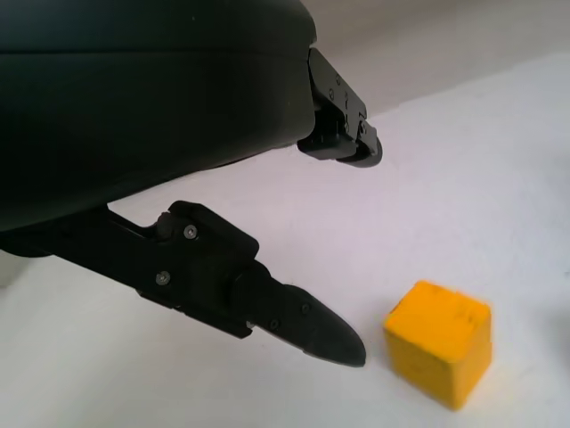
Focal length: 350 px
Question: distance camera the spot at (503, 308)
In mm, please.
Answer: 242 millimetres.

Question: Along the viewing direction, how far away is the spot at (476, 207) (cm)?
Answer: 32.4 centimetres.

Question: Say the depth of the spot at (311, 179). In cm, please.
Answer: 45.9 centimetres.

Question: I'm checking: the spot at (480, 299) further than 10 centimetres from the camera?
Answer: Yes.

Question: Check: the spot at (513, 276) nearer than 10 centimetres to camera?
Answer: No.

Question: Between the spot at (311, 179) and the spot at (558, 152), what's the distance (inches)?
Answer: 10.4 inches.

